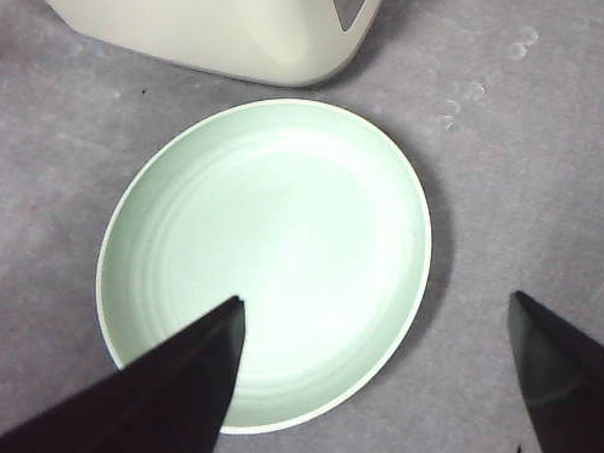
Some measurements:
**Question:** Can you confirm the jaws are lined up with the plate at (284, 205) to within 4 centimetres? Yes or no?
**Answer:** no

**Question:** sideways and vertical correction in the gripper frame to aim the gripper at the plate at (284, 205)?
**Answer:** 60 millimetres left; 72 millimetres down

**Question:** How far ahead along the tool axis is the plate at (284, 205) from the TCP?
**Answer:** approximately 222 millimetres

